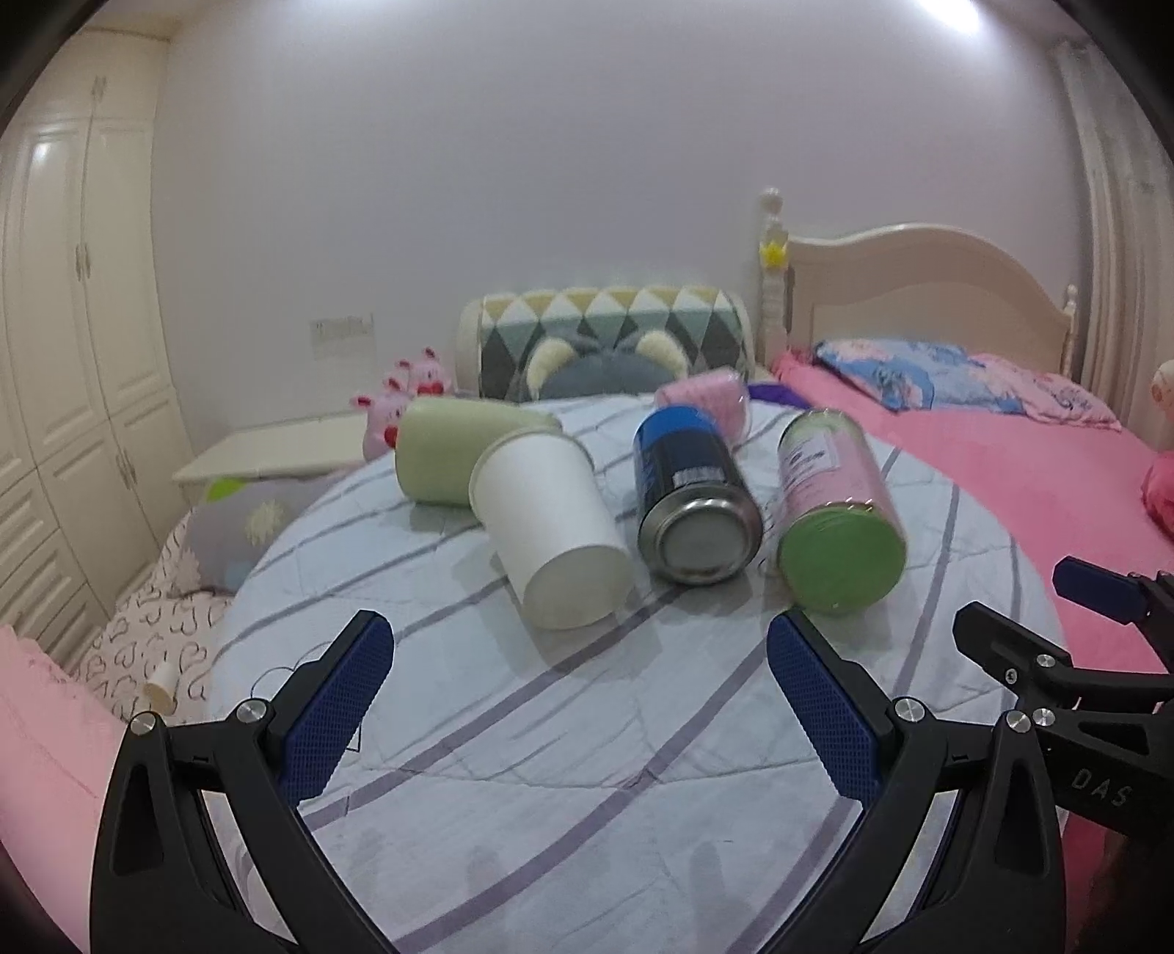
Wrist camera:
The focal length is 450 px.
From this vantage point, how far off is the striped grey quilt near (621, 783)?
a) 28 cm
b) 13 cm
b)

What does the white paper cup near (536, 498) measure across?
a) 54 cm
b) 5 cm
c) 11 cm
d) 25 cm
b)

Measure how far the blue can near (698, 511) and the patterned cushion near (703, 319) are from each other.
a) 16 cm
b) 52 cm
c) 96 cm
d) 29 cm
c)

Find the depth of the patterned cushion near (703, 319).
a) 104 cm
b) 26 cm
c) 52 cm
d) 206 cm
a)

